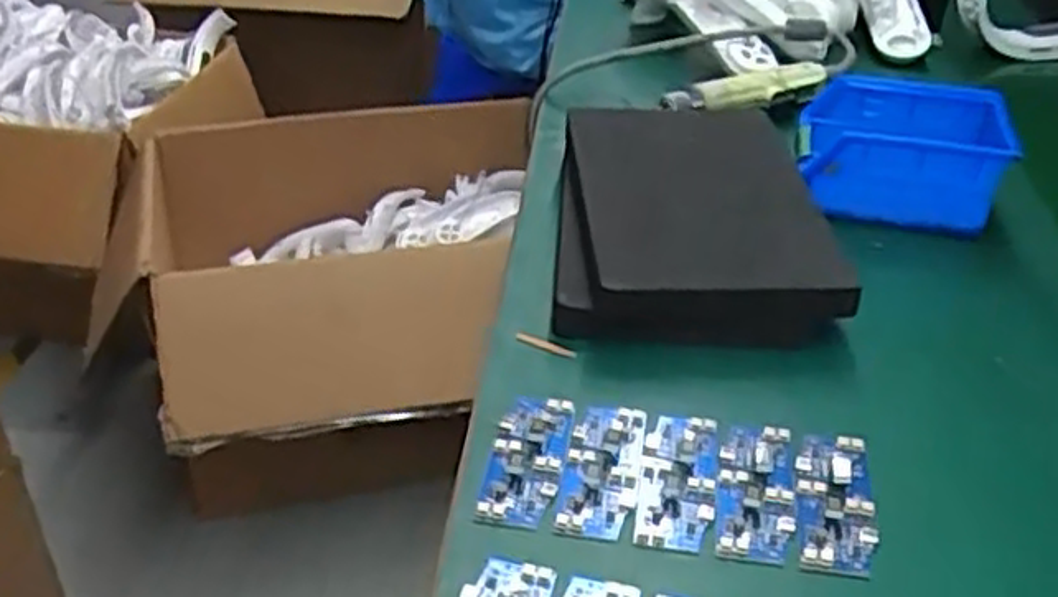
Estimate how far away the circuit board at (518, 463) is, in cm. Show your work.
Opposite edges: (540, 399), (509, 526)
Real span ≈ 6.7 cm
Span in pixels = √((540 - 509)² + (526 - 399)²) = 131 px
Focal length ≈ 1030 px
Distance = focal length · real span / span in pixels = 1030 · 6.7 / 131 = 52.7 cm
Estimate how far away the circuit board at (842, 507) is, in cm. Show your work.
Opposite edges: (834, 436), (839, 575)
Real span ≈ 6.8 cm
Span in pixels = √((839 - 834)² + (575 - 436)²) = 139 px
Distance = focal length · real span / span in pixels = 1030 · 6.8 / 139 = 50.4 cm
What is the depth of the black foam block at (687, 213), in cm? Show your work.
Opposite edges: (553, 288), (861, 288)
Real span ≈ 20.8 cm
Span in pixels = 861 - 553 = 308 px
Distance = focal length · real span / span in pixels = 1030 · 20.8 / 308 = 69.6 cm
